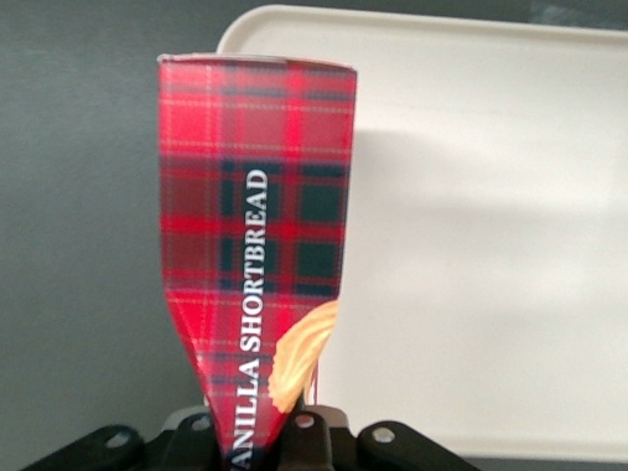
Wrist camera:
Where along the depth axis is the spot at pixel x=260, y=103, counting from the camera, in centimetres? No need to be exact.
Somewhere near 9cm.
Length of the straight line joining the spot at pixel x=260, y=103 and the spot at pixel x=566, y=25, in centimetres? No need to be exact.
Around 27cm.
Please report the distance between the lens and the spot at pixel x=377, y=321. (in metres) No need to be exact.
The spot at pixel x=377, y=321 sits about 0.31m away.
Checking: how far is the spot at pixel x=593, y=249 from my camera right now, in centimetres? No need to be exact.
Roughly 31cm.
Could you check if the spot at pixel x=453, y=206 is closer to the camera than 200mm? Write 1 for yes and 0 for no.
0
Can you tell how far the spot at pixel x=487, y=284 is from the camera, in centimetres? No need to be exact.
It's roughly 31cm from the lens.
